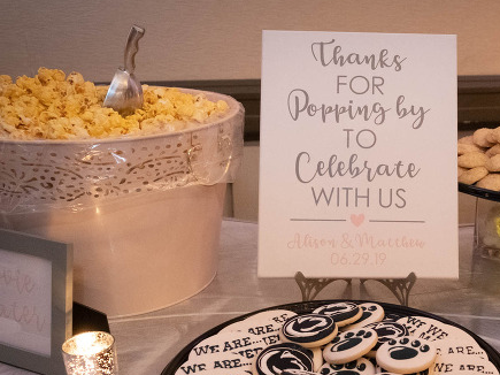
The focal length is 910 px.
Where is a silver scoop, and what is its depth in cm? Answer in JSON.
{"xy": [127, 79], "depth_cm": 92.9}
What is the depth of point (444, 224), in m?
0.946
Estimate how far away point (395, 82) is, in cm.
92.8
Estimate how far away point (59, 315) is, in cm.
83.2
